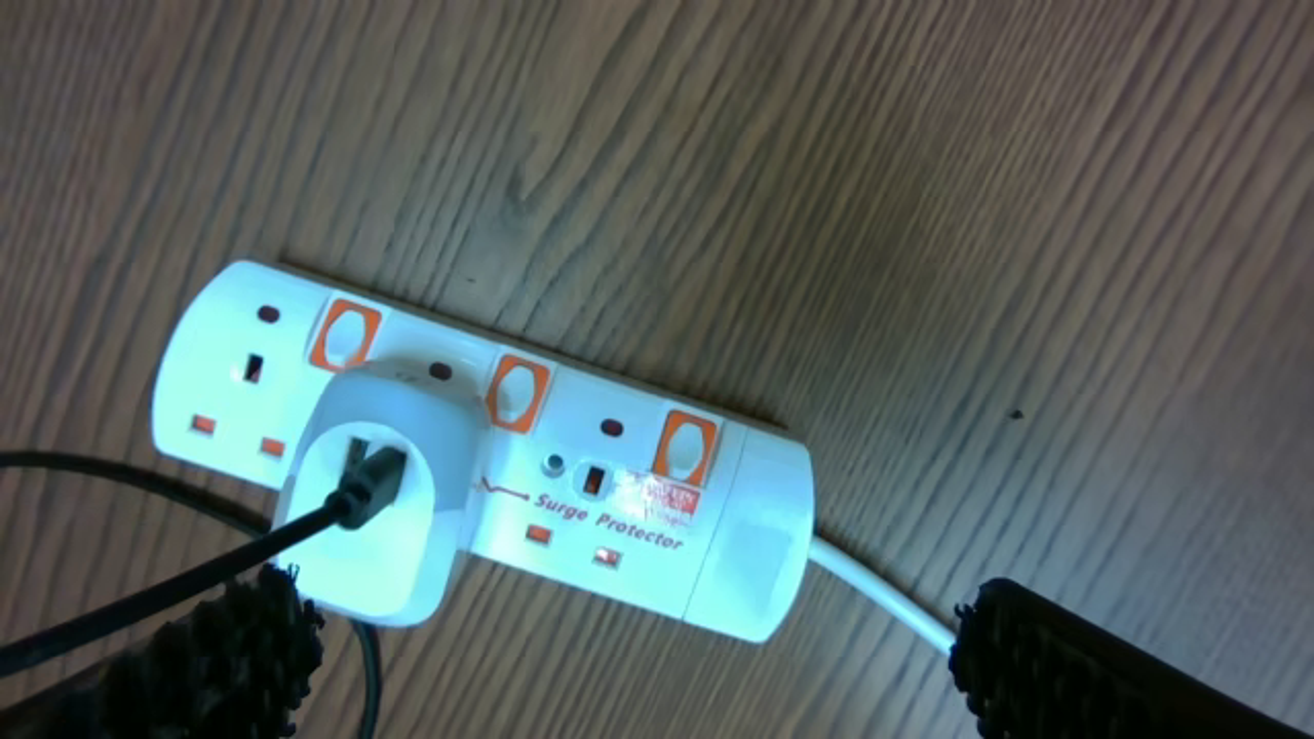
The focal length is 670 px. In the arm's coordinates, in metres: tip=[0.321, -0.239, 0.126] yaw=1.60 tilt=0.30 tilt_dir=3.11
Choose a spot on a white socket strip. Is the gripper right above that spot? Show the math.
White socket strip: pixel (637, 495)
Spot straight below the gripper: (646, 434)
Offset right in the image ≈ -0.003 m
Offset up in the image ≈ -0.019 m
Image right, in the arm's axes = (cos(yaw), sin(yaw)) = (cos(1.60), sin(1.60)) = (-0.029, 1.000)
Image up, in the arm's axes = (-sin(yaw), cos(yaw)) = (-1.000, -0.029)
Move = offset right * image right + offset up * image up = -0.003 * (-0.029, 1.000) + (-0.019) * (-1.000, -0.029) = (0.019, -0.002) m
Target = tip + move = (0.321, -0.239) + (0.019, -0.002) = (0.340, -0.241) m
Distance to move = sqrt(0.019^2 + (-0.002)^2) = 0.019 m
Lined up (within 0.02 m)? 0.019 < 0.02, so yes
